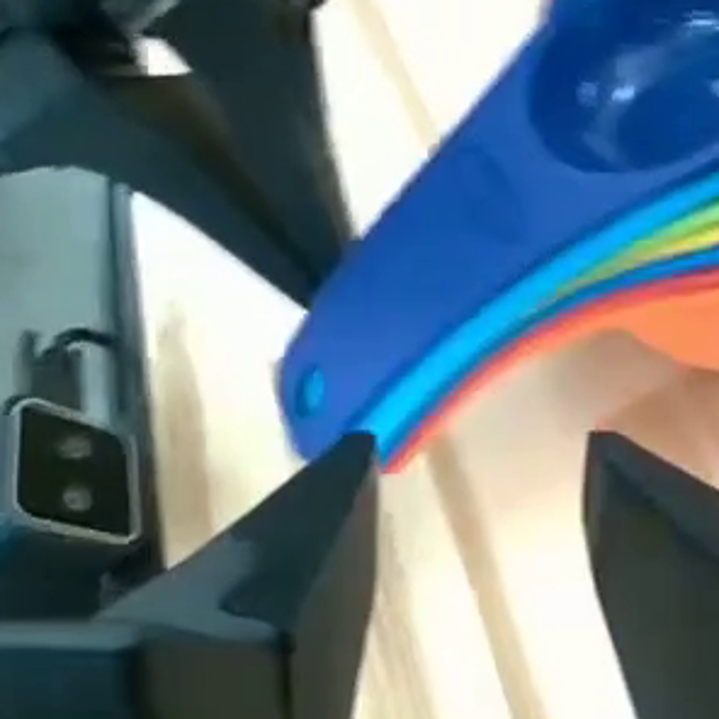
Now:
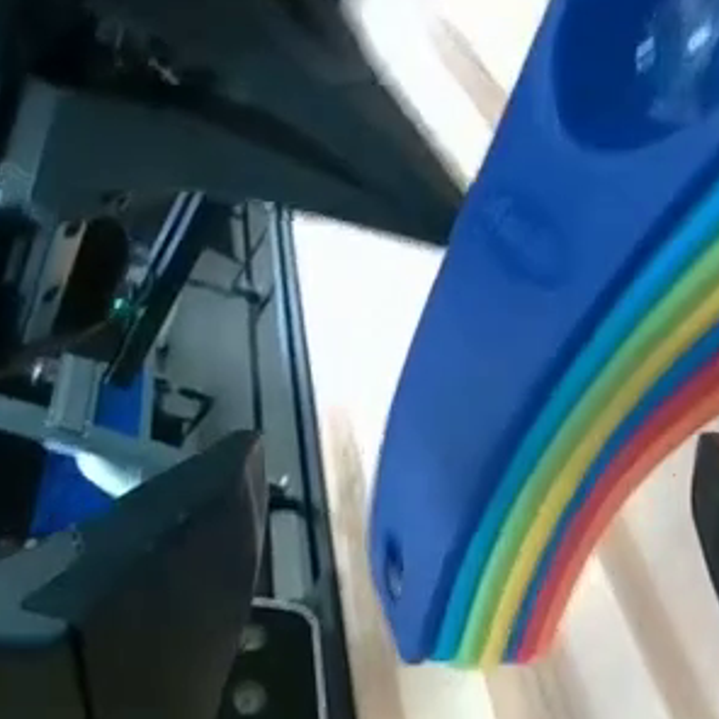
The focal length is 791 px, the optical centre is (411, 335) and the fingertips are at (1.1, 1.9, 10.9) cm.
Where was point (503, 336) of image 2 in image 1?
[459, 260]
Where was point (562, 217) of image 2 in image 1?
[523, 194]
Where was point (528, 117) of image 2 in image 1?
[503, 109]
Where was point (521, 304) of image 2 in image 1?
[478, 246]
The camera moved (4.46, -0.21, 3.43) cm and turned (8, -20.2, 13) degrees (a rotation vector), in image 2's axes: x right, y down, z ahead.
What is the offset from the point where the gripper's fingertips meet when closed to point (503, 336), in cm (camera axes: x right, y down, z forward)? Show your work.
Match in image 1: (459, 260)
Lens distortion: small
With the camera's turn undone = (459, 260) rotated by (-8, 20.2, -13) degrees = (747, 326)
Parallax in x = 747 − 503 = 244 px
Pixels from centre = 747 − 411 = 336 px
Depth = (focal length × move right − pixels from centre × move ahead) ÷ parallax = (791 × 4.46 − 336 × 3.43) ÷ 244 = (3527.86 − 1152.48) ÷ 244 = 2375.38 ÷ 244 = 9.7 cm
Right of the camera = (x − centre x) × depth ÷ focal length = (503 − 411) × 9.7 ÷ 791 = 1.1 cm
Down from the camera = (y − centre y) × depth ÷ focal length = (336 − 335) × 9.7 ÷ 791 = 0.0 cm
From the fingertips = (right, down, depth) − fingertips = (1.1, 0.0, 9.7) − (1.1, 1.9, 10.9) = (0.0, -1.9, -1.2) cm
Between the fingers? no
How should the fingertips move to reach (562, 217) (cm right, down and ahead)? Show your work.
Match in image 1: (523, 194)
Lens distortion: small
With the camera's turn undone = (523, 194) rotated by (-8, 20.2, -13) degrees = (801, 239)
Parallax in x = 801 − 562 = 239 px
Pixels from centre = 801 − 411 = 390 px
Depth = (focal length × move right − pixels from centre × move ahead) ÷ parallax = (791 × 4.46 − 390 × 3.43) ÷ 239 = (3527.86 − 1337.7) ÷ 239 = 2190.16 ÷ 239 = 9.2 cm
Right of the camera = (x − centre x) × depth ÷ focal length = (562 − 411) × 9.2 ÷ 791 = 1.8 cm
Down from the camera = (y − centre y) × depth ÷ focal length = (217 − 335) × 9.2 ÷ 791 = -1.4 cm
From the fingertips = (right, down, depth) − fingertips = (1.8, -1.4, 9.2) − (1.1, 1.9, 10.9) = (0.7, -3.3, -1.7) cm
Between the fingers? no
